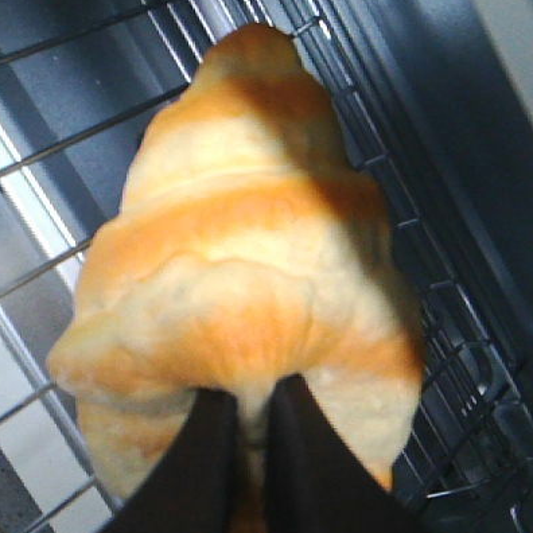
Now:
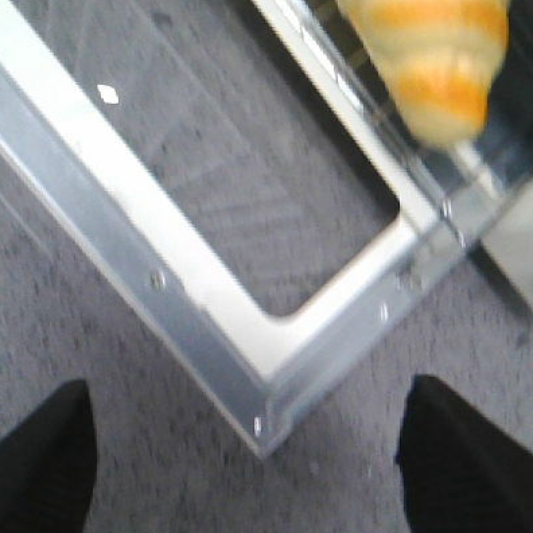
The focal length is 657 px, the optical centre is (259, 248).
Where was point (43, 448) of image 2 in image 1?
on the gripper
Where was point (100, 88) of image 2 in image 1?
out of view
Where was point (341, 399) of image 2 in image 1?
out of view
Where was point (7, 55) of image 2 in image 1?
out of view
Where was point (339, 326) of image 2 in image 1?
out of view
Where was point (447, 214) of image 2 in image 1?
out of view
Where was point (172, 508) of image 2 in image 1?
out of view
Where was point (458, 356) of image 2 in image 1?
out of view
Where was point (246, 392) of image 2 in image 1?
out of view
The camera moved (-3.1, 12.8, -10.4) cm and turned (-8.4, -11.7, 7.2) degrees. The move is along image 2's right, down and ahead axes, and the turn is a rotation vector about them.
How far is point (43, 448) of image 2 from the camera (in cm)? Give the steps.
Same point in image 1: it moves with the camera, so can't triangulate
Depth ≈ 8.8 cm
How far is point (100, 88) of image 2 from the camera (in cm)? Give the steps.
Same point in image 1: out of view, so can't triangulate
Depth ≈ 29.4 cm
